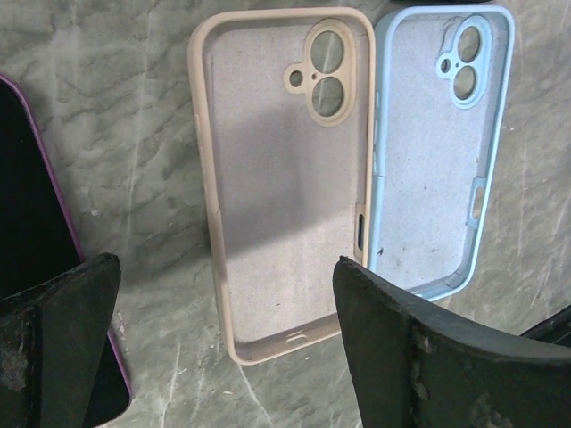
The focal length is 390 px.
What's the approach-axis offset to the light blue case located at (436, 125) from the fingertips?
7.5 cm
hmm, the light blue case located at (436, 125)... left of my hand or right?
Right
